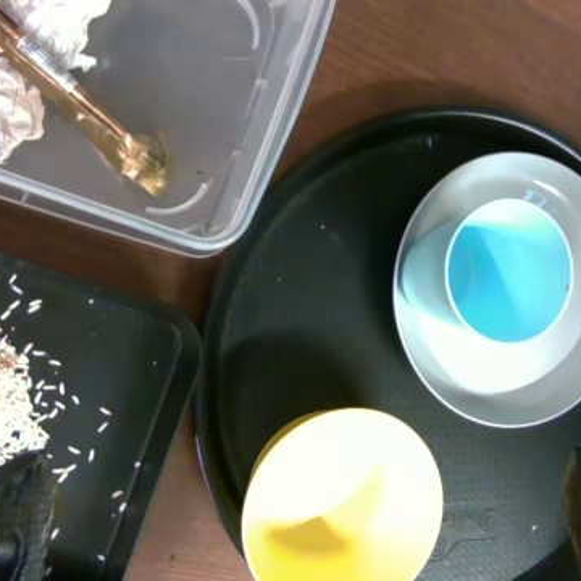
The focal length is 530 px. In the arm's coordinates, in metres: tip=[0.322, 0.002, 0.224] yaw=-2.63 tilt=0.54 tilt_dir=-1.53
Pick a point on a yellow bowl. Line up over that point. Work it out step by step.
Yellow bowl: at (342, 499)
Spot straight below the gripper: (212, 352)
Offset right in the picture ~ 0.086 m
Offset up in the picture ~ -0.099 m
Picture right, in the arm's axes = (cos(yaw), sin(yaw)) = (cos(-2.63), sin(-2.63)) = (-0.872, -0.490)
Picture up, in the arm's axes = (-sin(yaw), cos(yaw)) = (0.490, -0.872)
Move = offset right * picture right + offset up * picture up = 0.086 * (-0.872, -0.490) + (-0.099) * (0.490, -0.872) = (-0.124, 0.044) m
New position = tip + move = (0.322, 0.002) + (-0.124, 0.044) = (0.198, 0.046) m
Distance to move = sqrt((-0.124)**2 + 0.044**2) = 0.132 m
Lined up already (within 0.02 m)? 0.132 >= 0.02, so no
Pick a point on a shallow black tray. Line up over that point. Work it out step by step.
Shallow black tray: at (304, 349)
Spot straight below the gripper: (212, 352)
Offset right in the picture ~ 0.059 m
Offset up in the picture ~ 0.000 m
Picture right, in the arm's axes = (cos(yaw), sin(yaw)) = (cos(-2.63), sin(-2.63)) = (-0.872, -0.490)
Picture up, in the arm's axes = (-sin(yaw), cos(yaw)) = (0.490, -0.872)
Move = offset right * picture right + offset up * picture up = 0.059 * (-0.872, -0.490) + 0.000 * (0.490, -0.872) = (-0.051, -0.029) m
New position = tip + move = (0.322, 0.002) + (-0.051, -0.029) = (0.271, -0.027) m
Distance to move = sqrt((-0.051)**2 + (-0.029)**2) = 0.059 m
Lined up already (within 0.02 m)? 0.059 >= 0.02, so no
